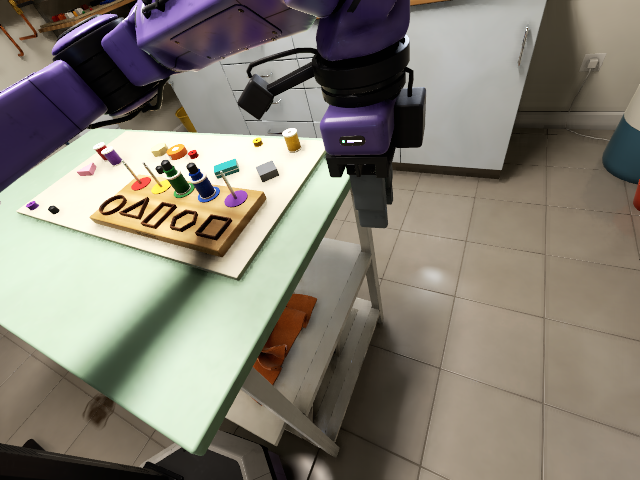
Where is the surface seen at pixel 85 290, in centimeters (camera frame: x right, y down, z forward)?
(-42.2, 9.1, 55.1)

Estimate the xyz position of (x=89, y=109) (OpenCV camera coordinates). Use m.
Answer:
(-0.256, -0.145, 0.340)

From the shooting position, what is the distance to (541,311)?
113.0cm

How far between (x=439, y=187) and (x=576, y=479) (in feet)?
4.131

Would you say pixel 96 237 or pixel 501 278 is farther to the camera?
pixel 501 278

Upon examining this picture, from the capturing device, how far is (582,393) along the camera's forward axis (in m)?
0.944

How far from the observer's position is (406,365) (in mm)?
1108

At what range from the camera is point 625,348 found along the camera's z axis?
99.7cm

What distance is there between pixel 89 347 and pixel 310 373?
0.432 meters

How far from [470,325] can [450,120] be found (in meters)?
0.924

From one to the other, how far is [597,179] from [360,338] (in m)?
1.407

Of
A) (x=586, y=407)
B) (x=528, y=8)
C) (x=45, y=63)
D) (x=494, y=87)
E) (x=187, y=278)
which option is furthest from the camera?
(x=45, y=63)

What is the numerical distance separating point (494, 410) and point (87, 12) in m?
2.695

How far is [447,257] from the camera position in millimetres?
1368

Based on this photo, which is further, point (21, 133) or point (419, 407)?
point (419, 407)

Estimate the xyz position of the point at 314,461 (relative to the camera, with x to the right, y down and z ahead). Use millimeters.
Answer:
(-18, 710, 980)

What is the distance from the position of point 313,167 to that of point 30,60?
7.508 ft

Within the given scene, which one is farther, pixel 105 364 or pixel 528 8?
pixel 528 8

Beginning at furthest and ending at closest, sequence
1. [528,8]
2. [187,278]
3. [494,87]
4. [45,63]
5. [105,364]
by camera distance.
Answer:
1. [45,63]
2. [494,87]
3. [528,8]
4. [187,278]
5. [105,364]

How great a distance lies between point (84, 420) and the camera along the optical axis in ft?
4.055

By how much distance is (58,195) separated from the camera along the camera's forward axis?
0.796 meters

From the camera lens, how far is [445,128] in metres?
1.468

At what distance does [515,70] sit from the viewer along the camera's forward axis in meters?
1.185
